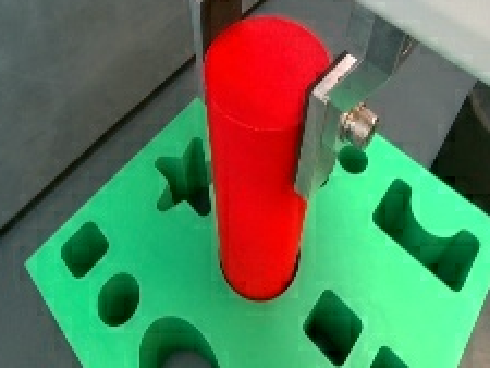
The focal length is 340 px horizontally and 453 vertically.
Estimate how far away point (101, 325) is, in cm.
20.2
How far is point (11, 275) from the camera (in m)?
0.27
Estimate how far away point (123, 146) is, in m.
0.32
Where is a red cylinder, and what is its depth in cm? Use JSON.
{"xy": [260, 72], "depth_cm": 13.5}
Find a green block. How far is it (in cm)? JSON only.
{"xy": [356, 364], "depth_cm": 18.8}
